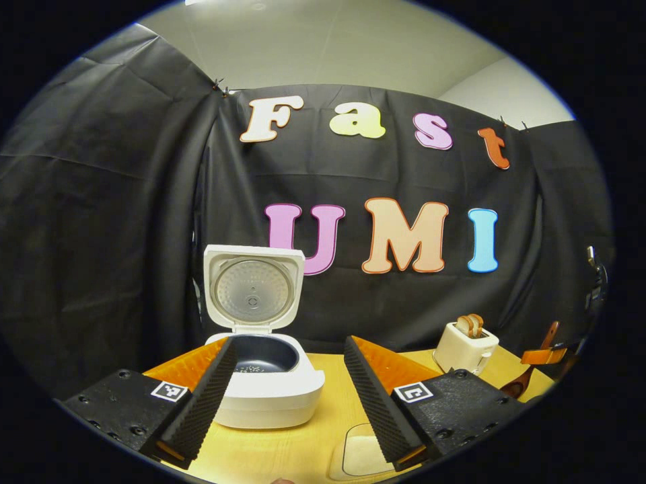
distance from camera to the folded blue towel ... Not in view.
dark inner pot visible ... Yes.
